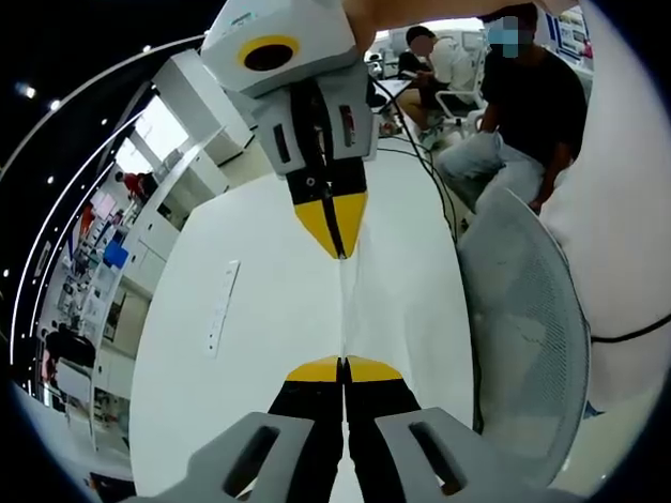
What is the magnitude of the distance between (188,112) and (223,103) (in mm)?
669

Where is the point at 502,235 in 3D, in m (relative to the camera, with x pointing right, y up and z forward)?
(0.256, 0.024, 0.280)

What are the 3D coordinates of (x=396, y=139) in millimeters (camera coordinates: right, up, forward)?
(208, 385, 695)

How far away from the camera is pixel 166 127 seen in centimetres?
343.7

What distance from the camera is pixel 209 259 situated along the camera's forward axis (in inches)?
28.76

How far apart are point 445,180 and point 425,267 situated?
0.628 metres

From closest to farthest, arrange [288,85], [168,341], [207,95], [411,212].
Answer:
[288,85] < [411,212] < [168,341] < [207,95]

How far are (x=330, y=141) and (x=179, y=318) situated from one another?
789 mm

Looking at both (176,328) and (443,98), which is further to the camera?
(443,98)

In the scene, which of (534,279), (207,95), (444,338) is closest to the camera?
(534,279)

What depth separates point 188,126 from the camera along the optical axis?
3069 mm

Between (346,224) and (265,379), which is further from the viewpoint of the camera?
(265,379)

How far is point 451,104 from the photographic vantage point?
4.083ft

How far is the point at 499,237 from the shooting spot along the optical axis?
0.942 feet

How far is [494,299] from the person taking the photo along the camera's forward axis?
0.962ft

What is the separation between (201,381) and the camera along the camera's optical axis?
45.1cm

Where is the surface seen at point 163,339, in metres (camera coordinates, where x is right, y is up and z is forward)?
(-0.632, -0.321, 0.606)

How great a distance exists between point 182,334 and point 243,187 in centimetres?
66.6

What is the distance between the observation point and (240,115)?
12.712ft

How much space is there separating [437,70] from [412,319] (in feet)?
5.484

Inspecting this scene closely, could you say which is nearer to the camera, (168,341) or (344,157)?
(344,157)

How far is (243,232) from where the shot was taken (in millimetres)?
724

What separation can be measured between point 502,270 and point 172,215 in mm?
3967
